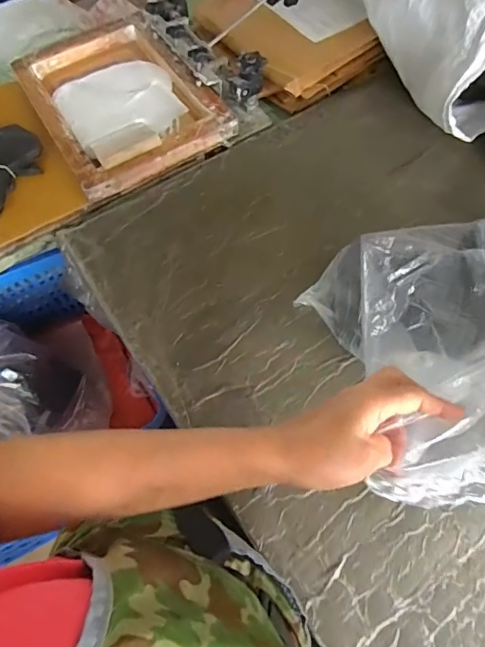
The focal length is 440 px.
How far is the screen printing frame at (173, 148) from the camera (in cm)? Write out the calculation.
Edges: (79, 185), (226, 105)
Actual span ≈ 29.6 cm
Span in pixels = √((226 - 79)² + (185 - 105)²) = 167 px
Distance = focal length · actual span / span in pixels = 440 · 29.6 / 167 = 78.0 cm
